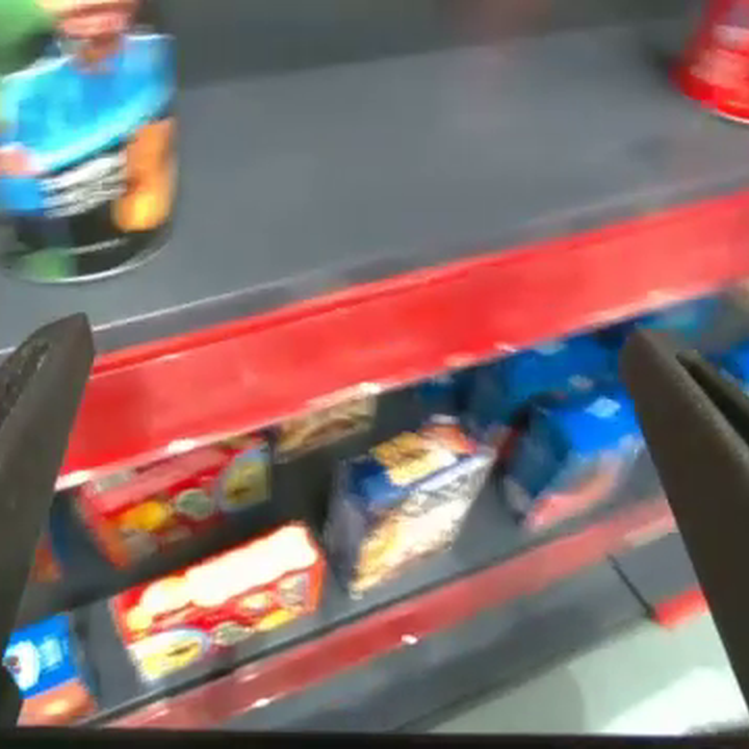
Q: The length of the cracker box at (240, 593) is what? (in inches) Roughly is fine.
A: At full length, the cracker box at (240, 593) measures close to 6 inches.
Q: depth from camera for the cracker box at (240, 593)
(in inches) Roughly is fine.
A: The range from the camera to the cracker box at (240, 593) is 18 inches.
